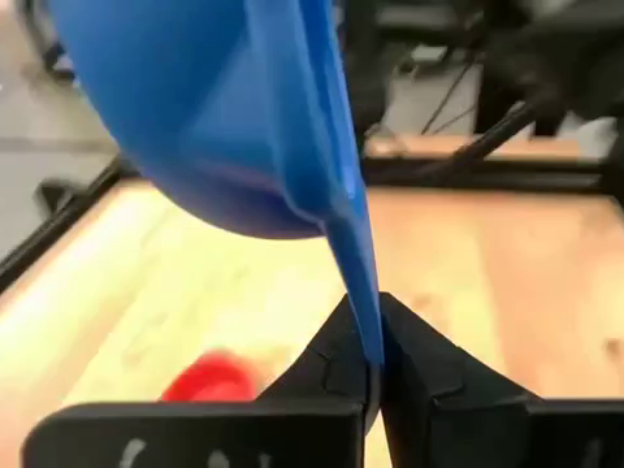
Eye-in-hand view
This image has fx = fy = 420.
Question: The spot at pixel (278, 302) to the spot at pixel (583, 168), how far?
A. 47.3 cm B. 15.0 cm C. 84.1 cm D. 26.6 cm
Answer: A

Question: Less than 100 cm from the camera: is that where the spot at pixel (96, 332) is?
A. Yes B. No
Answer: A

Question: From the camera's point of view, is the spot at pixel (202, 278) or the spot at pixel (476, 150) farther away?
A. the spot at pixel (476, 150) B. the spot at pixel (202, 278)
Answer: A

Question: Which is the far one, the spot at pixel (583, 168) or the spot at pixel (571, 29)?
A. the spot at pixel (571, 29) B. the spot at pixel (583, 168)
Answer: B

Question: Is the spot at pixel (278, 302) further back in the scene than the spot at pixel (68, 255)?
A. Yes B. No
Answer: B

Question: How far apart are the spot at pixel (571, 29) and the spot at pixel (476, 150) in real space, point to point?
A. 130.6 cm B. 72.5 cm C. 40.2 cm
Answer: C

